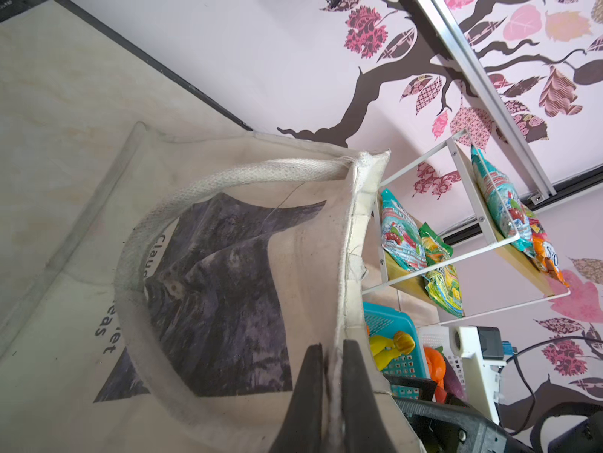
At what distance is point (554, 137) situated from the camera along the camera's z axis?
22.81 inches

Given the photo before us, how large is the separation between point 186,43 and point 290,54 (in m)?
0.203

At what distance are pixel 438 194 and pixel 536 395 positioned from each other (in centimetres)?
56.0

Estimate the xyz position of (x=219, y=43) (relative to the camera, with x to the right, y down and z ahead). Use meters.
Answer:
(-0.159, -0.339, 0.504)

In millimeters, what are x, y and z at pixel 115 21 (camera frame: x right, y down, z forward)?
(-341, -356, 490)

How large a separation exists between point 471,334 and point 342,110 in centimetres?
50.9

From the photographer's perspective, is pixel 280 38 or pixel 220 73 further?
pixel 220 73

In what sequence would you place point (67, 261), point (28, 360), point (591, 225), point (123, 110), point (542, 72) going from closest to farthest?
point (28, 360), point (67, 261), point (123, 110), point (542, 72), point (591, 225)

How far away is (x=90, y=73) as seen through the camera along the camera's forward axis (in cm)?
43.1

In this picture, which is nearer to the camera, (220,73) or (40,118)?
(40,118)

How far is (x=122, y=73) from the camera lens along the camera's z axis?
464 millimetres

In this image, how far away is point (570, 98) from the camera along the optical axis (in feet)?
1.649

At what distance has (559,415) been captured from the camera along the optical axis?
9.03 inches

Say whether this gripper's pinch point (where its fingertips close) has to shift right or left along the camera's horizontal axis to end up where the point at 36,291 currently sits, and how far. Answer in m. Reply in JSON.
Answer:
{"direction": "left", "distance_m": 0.285}

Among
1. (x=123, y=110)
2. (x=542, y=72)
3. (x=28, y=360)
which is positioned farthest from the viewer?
(x=542, y=72)

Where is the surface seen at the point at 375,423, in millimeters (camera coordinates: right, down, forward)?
(18, 44, 61)

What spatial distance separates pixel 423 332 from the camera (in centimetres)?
56.1

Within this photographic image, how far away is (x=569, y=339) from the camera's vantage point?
0.579 meters

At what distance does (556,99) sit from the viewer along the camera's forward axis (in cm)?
50.9

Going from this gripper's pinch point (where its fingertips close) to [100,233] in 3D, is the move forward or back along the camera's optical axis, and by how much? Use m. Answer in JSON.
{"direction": "forward", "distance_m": 0.257}

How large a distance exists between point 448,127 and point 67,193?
2.458 ft

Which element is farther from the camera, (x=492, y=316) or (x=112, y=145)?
(x=492, y=316)

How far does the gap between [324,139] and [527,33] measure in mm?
460

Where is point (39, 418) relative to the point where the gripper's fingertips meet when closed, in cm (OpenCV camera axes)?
(-24.4, 11.4, 16.5)

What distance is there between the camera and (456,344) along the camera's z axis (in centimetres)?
28.2

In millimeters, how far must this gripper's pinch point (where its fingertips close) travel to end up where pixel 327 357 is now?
13

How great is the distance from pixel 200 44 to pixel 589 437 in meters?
0.742
